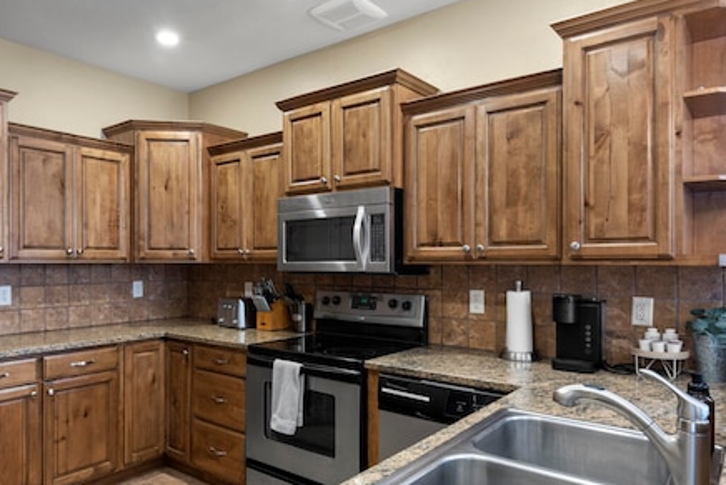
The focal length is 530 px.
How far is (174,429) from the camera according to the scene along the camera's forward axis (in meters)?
3.27

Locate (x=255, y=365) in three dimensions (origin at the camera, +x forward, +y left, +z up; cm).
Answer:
(281, 59, -67)

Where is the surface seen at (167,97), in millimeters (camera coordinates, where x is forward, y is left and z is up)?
(4217, 1595, 1174)

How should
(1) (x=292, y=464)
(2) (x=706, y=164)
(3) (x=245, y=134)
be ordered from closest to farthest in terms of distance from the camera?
1. (2) (x=706, y=164)
2. (1) (x=292, y=464)
3. (3) (x=245, y=134)

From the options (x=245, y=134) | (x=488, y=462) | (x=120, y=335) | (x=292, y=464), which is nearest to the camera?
(x=488, y=462)

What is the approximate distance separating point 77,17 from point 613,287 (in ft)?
10.4

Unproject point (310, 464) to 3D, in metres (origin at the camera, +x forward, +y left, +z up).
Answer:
(2.55, 0.26, -1.08)

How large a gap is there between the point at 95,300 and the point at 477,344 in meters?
2.62

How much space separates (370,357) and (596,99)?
1465mm

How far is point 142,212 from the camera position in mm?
3524

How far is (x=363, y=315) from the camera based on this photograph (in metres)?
3.14

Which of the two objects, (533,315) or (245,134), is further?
(245,134)

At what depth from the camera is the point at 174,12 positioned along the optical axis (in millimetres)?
2926

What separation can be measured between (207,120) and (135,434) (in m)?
2.42

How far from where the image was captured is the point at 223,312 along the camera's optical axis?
3.62 m

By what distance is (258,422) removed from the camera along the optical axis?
2768mm

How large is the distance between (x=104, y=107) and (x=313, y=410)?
2718 millimetres

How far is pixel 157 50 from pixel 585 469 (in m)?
3.37

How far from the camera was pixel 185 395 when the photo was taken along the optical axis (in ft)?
10.5

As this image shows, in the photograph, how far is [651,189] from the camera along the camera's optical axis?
2.03 meters

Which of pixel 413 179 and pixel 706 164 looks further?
pixel 413 179

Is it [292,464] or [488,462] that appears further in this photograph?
[292,464]

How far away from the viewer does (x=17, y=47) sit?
325cm
